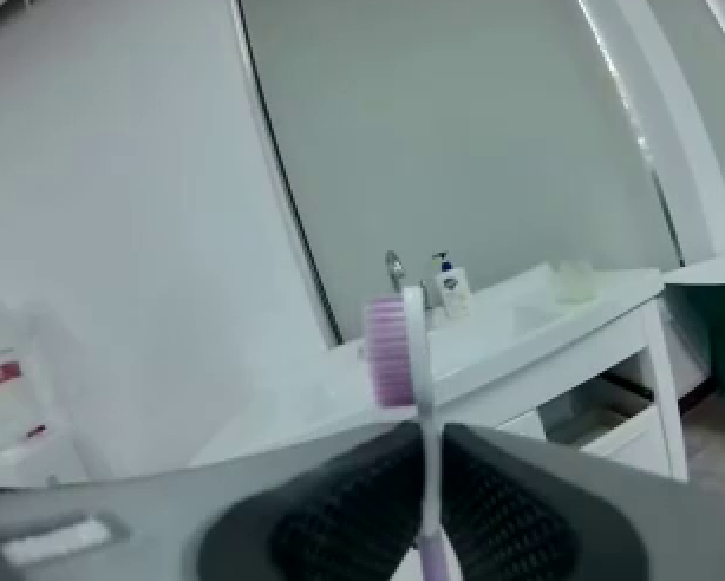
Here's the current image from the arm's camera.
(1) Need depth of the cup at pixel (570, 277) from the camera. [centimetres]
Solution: 72.7cm
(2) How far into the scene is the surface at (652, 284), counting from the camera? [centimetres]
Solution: 59.6cm
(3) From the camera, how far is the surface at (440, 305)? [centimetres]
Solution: 106.5cm
